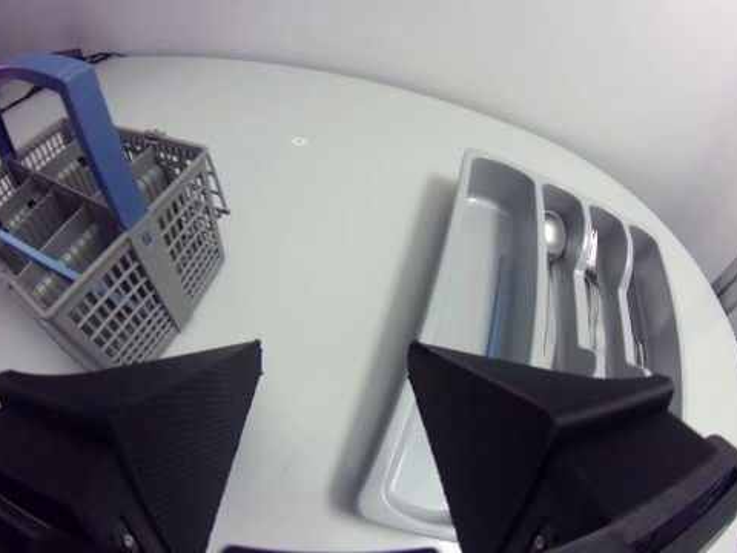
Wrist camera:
<question>What's the z-distance of the point at (174, 102) from the camera?
A: 0.730 m B: 0.469 m C: 1.135 m</question>
<answer>B</answer>
<question>How far does the camera sit from the point at (631, 295)?
A: 0.338 m B: 0.720 m</question>
<answer>A</answer>
<question>How far into the scene is the point at (82, 43), counting from the camera?
A: 0.618 m B: 0.363 m</question>
<answer>A</answer>
<question>How far back from the lens is the point at (458, 418)?
A: 0.150 m B: 0.081 m</question>
<answer>B</answer>
<question>Checking: how far is the point at (281, 317) from my camera right now?
A: 0.073 m B: 0.038 m C: 0.271 m D: 0.140 m</question>
<answer>C</answer>
<question>distance from camera to the point at (129, 201)?
A: 0.145 m B: 0.207 m C: 0.295 m</question>
<answer>A</answer>
